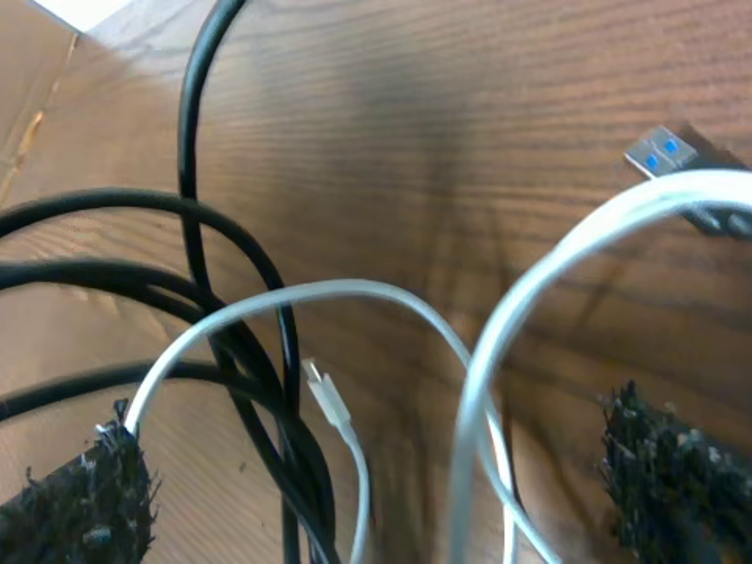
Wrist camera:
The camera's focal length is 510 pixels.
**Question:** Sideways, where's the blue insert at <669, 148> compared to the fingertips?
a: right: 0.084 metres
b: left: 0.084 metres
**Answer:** a

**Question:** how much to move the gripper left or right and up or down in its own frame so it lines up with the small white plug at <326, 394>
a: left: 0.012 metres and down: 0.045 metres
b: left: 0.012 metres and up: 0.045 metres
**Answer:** a

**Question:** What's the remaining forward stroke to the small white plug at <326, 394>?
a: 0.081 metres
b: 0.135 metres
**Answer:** a

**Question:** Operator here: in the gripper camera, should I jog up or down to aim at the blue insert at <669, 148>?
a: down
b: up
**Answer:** b

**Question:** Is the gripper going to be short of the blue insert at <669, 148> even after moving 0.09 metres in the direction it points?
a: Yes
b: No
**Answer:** b

